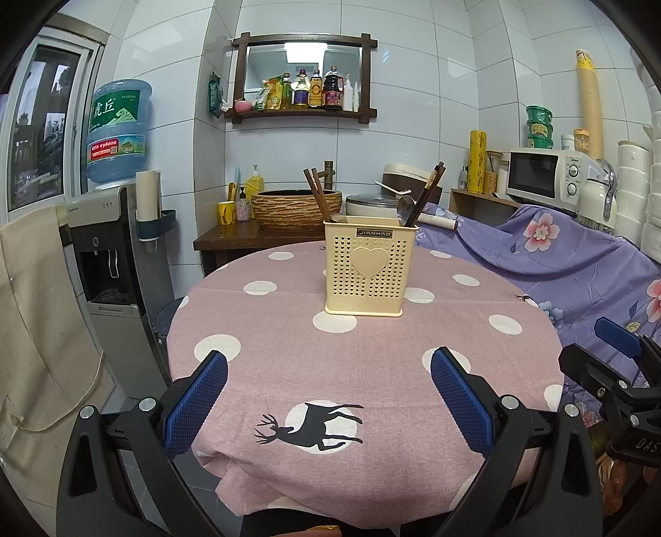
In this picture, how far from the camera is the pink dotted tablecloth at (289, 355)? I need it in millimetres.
I'd say 330 mm.
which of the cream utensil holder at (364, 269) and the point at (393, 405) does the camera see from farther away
My answer is the cream utensil holder at (364, 269).
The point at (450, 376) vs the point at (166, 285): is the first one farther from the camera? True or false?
false
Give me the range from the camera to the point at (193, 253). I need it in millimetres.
About 947 mm.
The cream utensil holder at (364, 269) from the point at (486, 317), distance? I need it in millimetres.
That's roughly 264 mm.
